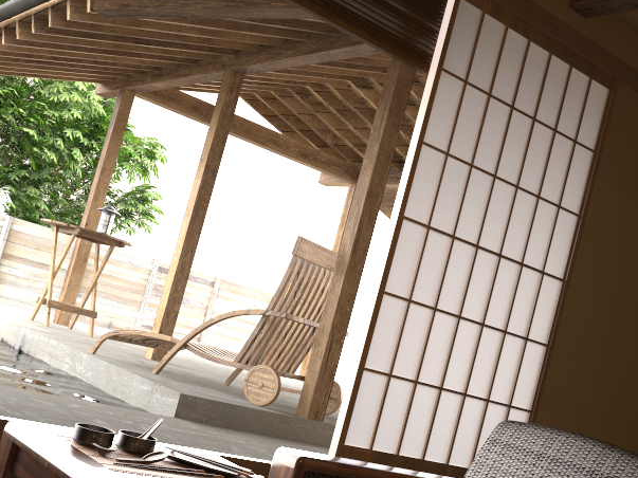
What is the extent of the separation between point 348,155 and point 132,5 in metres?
4.51

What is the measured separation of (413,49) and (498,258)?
0.89 metres

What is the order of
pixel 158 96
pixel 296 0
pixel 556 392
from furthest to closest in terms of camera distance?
pixel 158 96, pixel 556 392, pixel 296 0

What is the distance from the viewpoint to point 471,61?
3.58 meters

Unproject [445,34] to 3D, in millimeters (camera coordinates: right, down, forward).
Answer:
(469, -753, 3485)

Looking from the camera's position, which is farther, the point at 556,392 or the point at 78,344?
the point at 78,344

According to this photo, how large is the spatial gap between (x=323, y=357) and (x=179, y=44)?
2.44 m

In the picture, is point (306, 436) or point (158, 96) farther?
point (158, 96)

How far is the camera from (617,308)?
416 centimetres

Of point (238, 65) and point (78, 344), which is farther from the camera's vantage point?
point (238, 65)

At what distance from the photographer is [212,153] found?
6.11 metres

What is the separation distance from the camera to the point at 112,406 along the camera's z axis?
386 centimetres

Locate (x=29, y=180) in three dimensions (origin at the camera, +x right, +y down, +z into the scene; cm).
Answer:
(-514, -103, 1696)

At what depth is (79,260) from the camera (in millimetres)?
7480

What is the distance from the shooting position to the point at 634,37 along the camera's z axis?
161 inches

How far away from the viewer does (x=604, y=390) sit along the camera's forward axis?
415cm

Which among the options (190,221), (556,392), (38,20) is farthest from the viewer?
(190,221)

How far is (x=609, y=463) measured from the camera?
2524 millimetres

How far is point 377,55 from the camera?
607 cm

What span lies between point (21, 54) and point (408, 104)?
2847mm

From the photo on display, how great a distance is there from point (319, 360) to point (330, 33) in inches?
71.8

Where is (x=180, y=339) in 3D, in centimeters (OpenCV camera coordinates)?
(-71, 52, 481)

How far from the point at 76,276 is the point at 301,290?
3.25 metres
